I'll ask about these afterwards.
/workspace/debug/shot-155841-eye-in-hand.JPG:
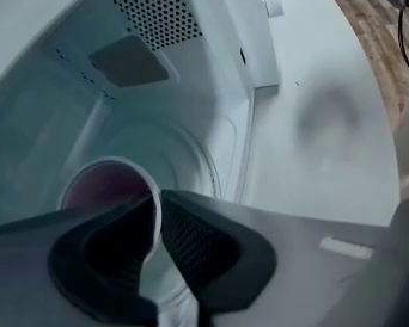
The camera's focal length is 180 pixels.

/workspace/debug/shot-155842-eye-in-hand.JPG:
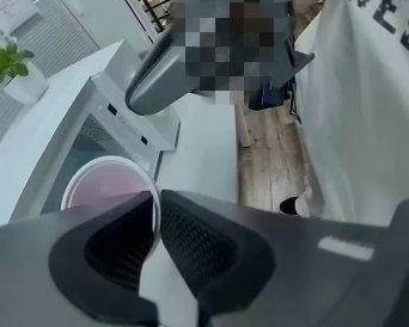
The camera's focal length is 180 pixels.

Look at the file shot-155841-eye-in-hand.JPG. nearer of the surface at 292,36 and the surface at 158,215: the surface at 158,215
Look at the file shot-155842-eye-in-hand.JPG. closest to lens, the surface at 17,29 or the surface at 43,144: the surface at 43,144
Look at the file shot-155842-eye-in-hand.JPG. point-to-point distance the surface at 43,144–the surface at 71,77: 158 millimetres
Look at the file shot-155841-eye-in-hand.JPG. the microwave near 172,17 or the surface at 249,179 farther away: the surface at 249,179
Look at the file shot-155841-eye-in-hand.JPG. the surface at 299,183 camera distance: 199 millimetres
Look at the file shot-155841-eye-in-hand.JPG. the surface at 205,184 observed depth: 195 millimetres
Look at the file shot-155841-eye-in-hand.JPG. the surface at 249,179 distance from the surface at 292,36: 255 millimetres
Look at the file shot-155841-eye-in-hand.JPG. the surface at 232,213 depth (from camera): 88 millimetres
